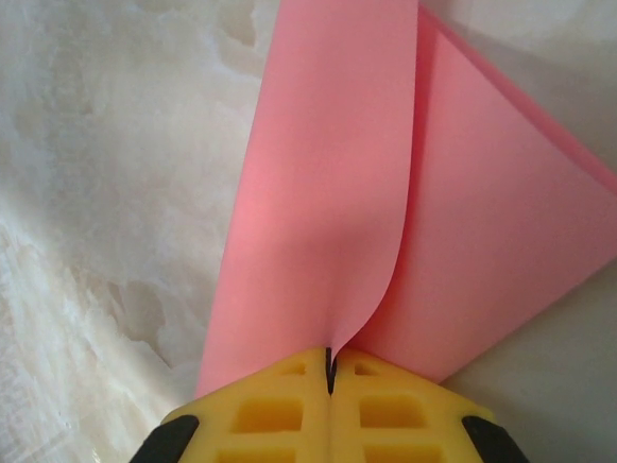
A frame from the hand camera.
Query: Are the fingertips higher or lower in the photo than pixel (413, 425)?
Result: Higher
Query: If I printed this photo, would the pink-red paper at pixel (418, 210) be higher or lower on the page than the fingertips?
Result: Higher
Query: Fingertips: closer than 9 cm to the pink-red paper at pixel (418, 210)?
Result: Yep
